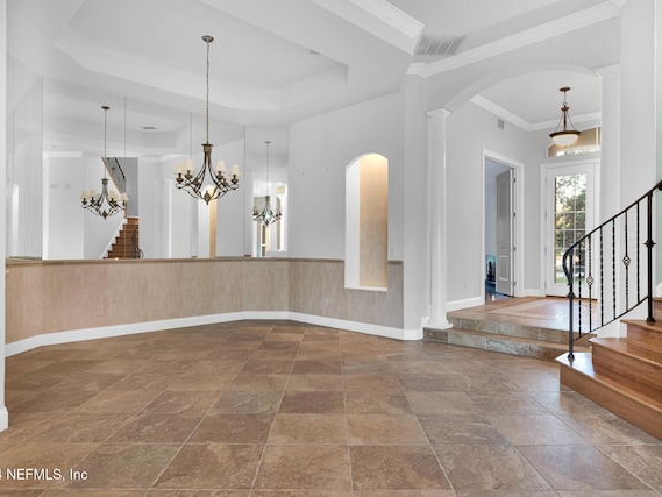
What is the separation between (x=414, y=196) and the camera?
18.1 feet

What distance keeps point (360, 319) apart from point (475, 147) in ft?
11.4

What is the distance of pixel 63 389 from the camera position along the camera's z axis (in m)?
3.58

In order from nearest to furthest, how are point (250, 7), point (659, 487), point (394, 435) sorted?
point (659, 487), point (394, 435), point (250, 7)

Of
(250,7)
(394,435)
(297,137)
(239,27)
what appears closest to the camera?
(394,435)

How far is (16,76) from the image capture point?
4544 mm

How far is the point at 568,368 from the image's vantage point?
12.0 ft

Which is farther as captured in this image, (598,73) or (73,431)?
(598,73)

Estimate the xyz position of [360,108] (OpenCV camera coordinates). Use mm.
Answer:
(423, -2025, 6077)

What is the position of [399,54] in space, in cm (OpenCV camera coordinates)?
(75, -212, 458)

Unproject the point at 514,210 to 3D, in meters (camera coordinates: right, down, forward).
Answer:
(3.62, -0.76, 8.24)

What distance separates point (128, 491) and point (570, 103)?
26.1 ft

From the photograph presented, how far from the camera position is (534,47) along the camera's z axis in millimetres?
4559

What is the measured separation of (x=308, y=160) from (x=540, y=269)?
4946 mm

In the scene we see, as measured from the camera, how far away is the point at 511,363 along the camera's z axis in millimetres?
4380

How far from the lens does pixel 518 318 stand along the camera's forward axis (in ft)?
18.2

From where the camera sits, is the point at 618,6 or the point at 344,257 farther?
the point at 344,257

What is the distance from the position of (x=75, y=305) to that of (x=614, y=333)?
20.4 feet

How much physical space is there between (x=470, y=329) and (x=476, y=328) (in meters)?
0.09

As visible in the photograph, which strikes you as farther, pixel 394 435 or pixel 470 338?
pixel 470 338

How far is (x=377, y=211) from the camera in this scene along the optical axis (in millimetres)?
6491

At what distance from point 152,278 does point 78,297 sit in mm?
983

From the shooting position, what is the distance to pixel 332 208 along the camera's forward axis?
6.44 meters
